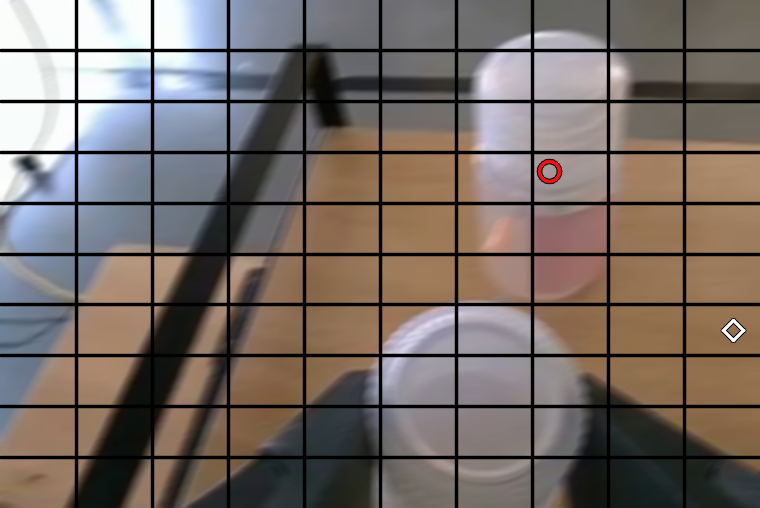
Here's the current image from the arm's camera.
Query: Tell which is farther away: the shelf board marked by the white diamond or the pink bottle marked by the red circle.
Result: shelf board
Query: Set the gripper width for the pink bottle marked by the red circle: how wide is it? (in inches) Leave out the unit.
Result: 1.3
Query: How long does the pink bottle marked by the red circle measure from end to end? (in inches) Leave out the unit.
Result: 2.6
